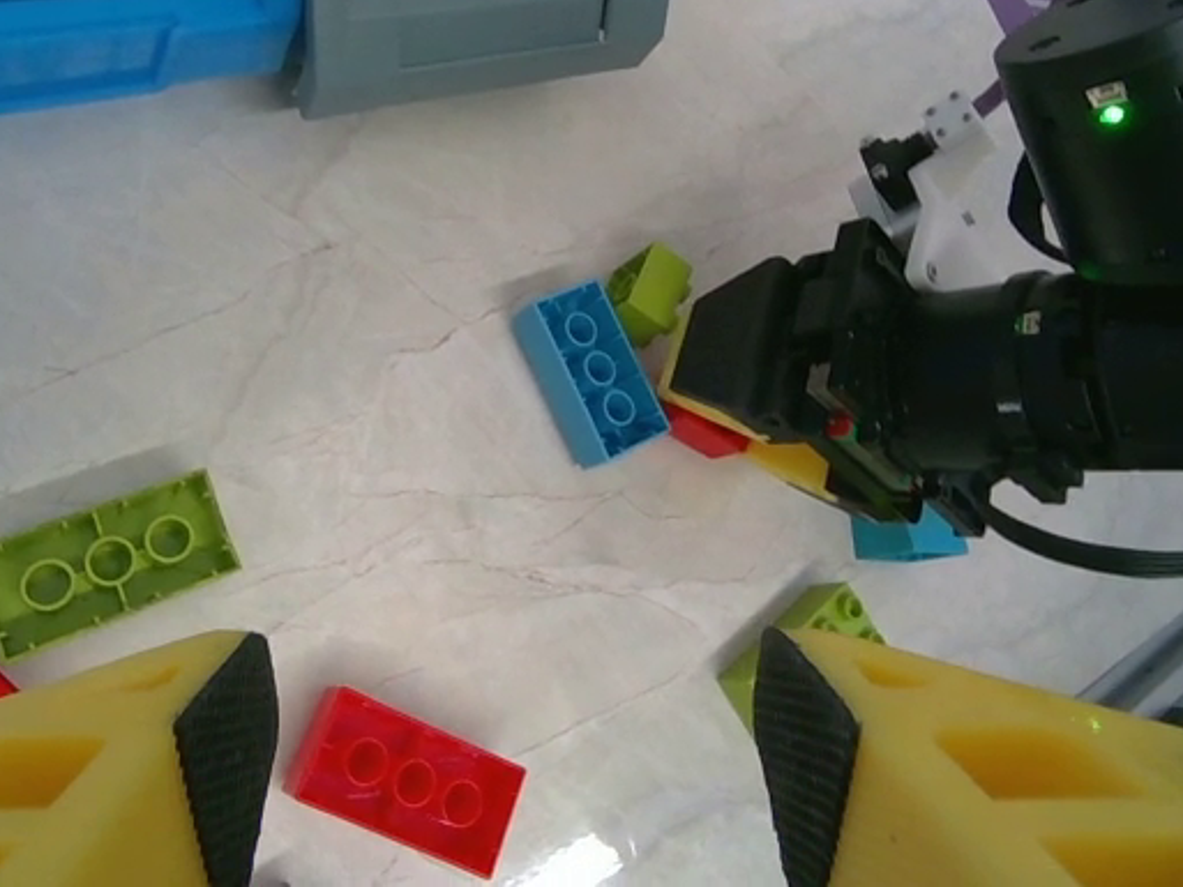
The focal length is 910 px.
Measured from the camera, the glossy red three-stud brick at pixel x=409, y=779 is 26.1 centimeters away.
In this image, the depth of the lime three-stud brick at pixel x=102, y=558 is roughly 24.8 centimeters.
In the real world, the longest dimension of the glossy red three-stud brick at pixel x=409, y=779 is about 6.7 centimeters.
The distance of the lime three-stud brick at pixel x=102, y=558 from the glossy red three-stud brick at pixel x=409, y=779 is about 10.8 centimeters.
